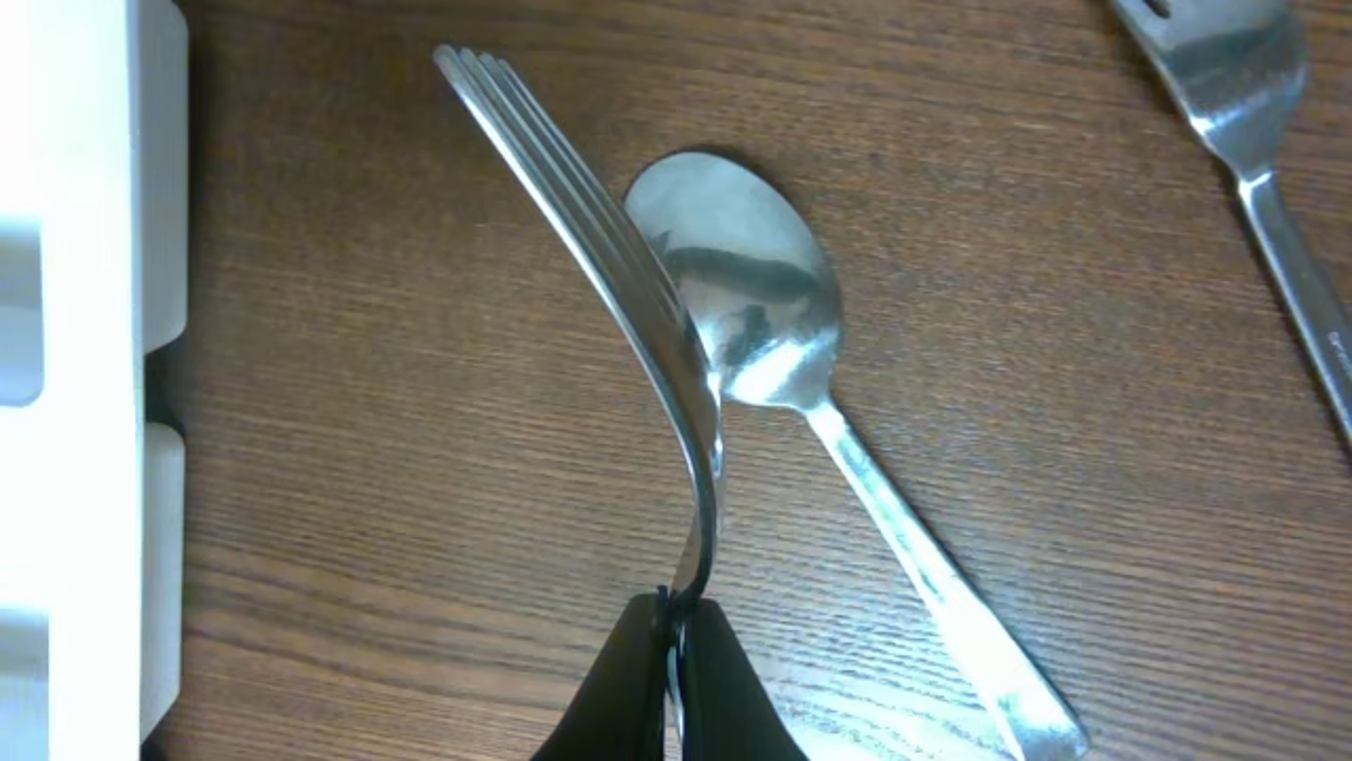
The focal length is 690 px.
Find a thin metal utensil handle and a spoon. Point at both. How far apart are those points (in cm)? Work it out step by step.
Thin metal utensil handle: at (1025, 707), depth ~ 18.1 cm
Spoon: at (725, 231), depth ~ 16.4 cm
Difference in the image plane ~ 14.7 cm
Depth difference = 18.1 - 16.4 = 1.7 cm
Distance = sqrt(difference in the image plane**2 + depth difference**2) = sqrt(14.7**2 + 1.7**2) = 14.8 cm
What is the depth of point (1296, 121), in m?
0.160
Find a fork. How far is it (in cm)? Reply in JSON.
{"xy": [1222, 45], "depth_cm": 15.2}
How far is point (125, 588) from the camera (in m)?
0.138
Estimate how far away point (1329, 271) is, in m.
0.164
